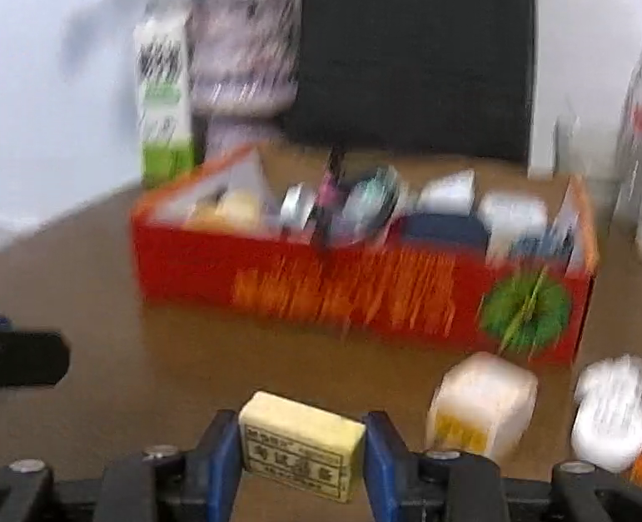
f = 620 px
| true distance the surface at column 611, row 493 to the surface at column 100, row 390 (centimeters) | 33.3 |
| closer to viewer the surface at column 492, row 244 vs the surface at column 100, row 390 | surface at column 100, row 390 |
| lens-to-surface at column 529, row 420 distance (centimeters) | 31.6 |
| distance from camera to the surface at column 272, row 447 (centimeters) | 13.3 |
